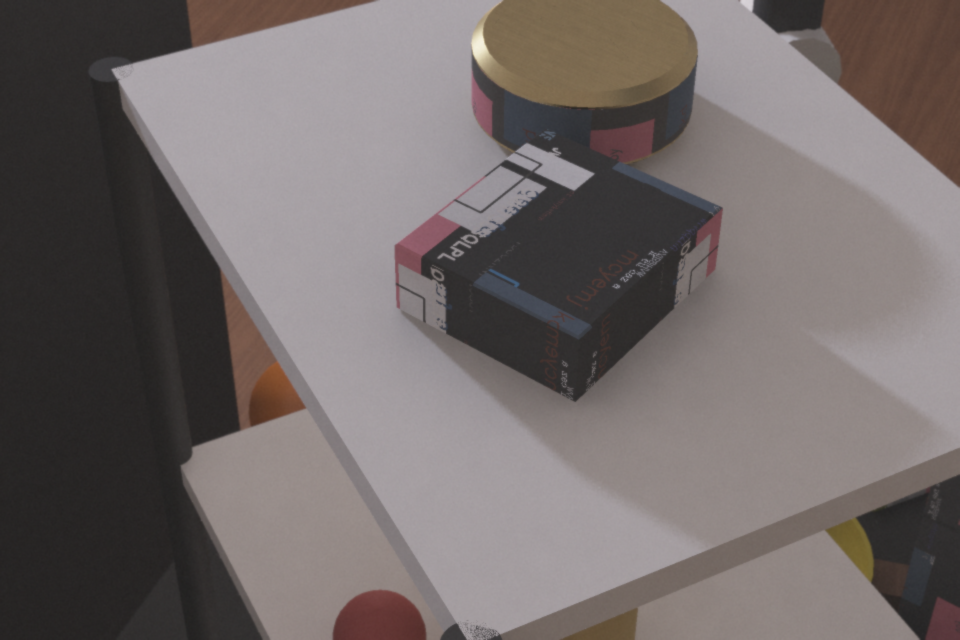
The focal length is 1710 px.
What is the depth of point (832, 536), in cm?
107.4
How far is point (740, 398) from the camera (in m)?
0.544
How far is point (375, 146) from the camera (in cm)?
64.5
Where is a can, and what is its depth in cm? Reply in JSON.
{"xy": [584, 74], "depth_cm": 61.9}
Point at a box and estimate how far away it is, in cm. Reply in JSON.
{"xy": [557, 261], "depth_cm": 55.0}
